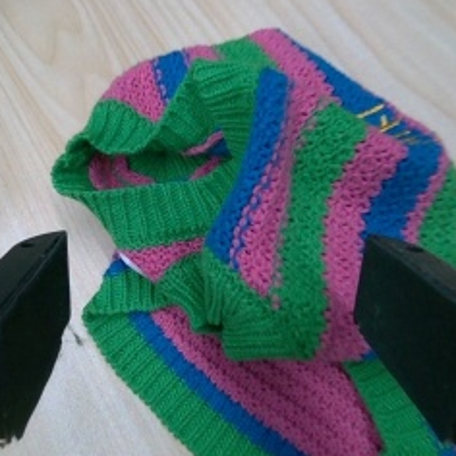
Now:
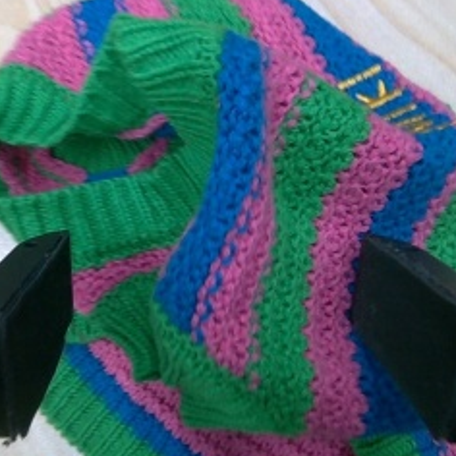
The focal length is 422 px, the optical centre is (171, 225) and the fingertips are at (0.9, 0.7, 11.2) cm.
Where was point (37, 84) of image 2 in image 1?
[126, 113]
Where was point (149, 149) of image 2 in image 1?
[205, 165]
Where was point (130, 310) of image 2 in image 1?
[190, 277]
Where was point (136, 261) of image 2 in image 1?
[194, 244]
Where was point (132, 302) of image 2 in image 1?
[191, 272]
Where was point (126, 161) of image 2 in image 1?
[187, 173]
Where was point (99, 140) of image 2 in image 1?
[168, 155]
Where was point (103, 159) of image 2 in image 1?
[169, 171]
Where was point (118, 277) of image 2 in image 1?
[181, 254]
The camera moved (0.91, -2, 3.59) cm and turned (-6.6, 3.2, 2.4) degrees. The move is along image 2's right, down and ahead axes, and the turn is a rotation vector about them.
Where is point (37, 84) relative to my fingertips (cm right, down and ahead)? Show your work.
Same point in image 1: (126, 113)
Lens distortion: small
With the camera's turn undone = (126, 113) rotated by (6.6, -3.2, -2.4) degrees = (94, 61)
Disparity in x = 94 - 37 = 57 px
Pixels from centre = 94 - 171 = -77 px
Depth = (focal length * move right - pixels from centre * move ahead) / disparity = (422 * 0.91 - (-77) * 3.59) / 57 = (384.02 - (-276.43)) / 57 = 660.45 / 57 = 11.6 cm
Right of the camera = (x - centre x) * depth / focal length = (37 - 171) * 11.6 / 422 = -3.7 cm
Down from the camera = (y - centre y) * depth / focal length = (84 - 225) * 11.6 / 422 = -3.9 cm
From the fingertips = (right, down, depth) - fingertips = (-3.7, -3.9, 11.6) - (0.9, 0.7, 11.2) = (-4.6, -4.6, 0.4) cm
Is that point where the fingertips would close? no
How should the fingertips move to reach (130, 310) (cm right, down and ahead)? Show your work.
Same point in image 1: (190, 277)
Lens distortion: small
With the camera's turn undone = (190, 277) rotated by (6.6, -3.2, -2.4) degrees = (167, 228)
Disparity in y = 228 - 310 = -82 px
Pixels from centre = 228 - 225 = 3 px
Depth = (focal length * move down - pixels from centre * move ahead) / disparity = (422 * (-2) - 3 * 3.59) / (-82) = (-844 - 10.77) / (-82) = -854.77 / (-82) = 10.4 cm
Right of the camera = (x - centre x) * depth / focal length = (130 - 171) * 10.4 / 422 = -1.0 cm
Down from the camera = (y - centre y) * depth / focal length = (310 - 225) * 10.4 / 422 = 2.1 cm
From the fingertips = (right, down, depth) - fingertips = (-1.0, 2.1, 10.4) - (0.9, 0.7, 11.2) = (-1.9, 1.4, -0.8) cm
Is that point where the fingertips would close? maybe
